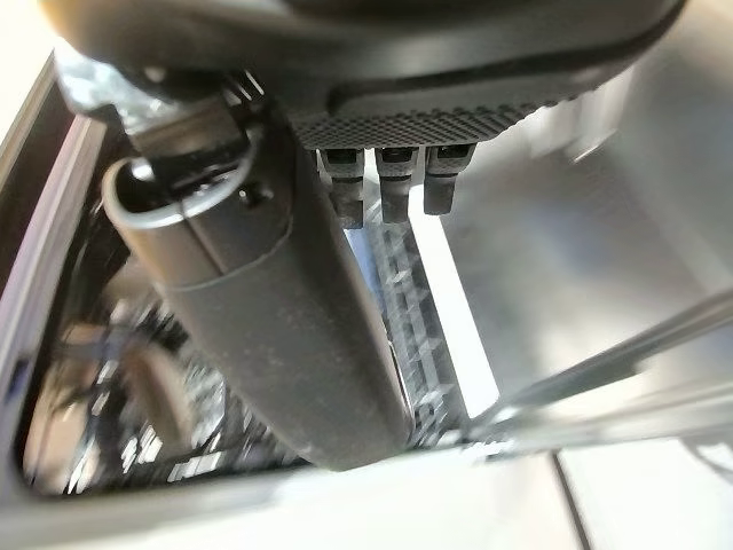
The point at 700,56 and the point at 283,313: which of them is farther from the lens? -> The point at 700,56
How far back from the lens is the point at 696,269? -> 23.3 centimetres
Which lies at the greater depth: the point at 302,439 or the point at 237,319? -> The point at 302,439
Is distance camera to the point at 510,42 smaller than 8.1 centimetres? -> Yes
how far away is the point at 620,127 from the camera in this shot -> 27.3 centimetres
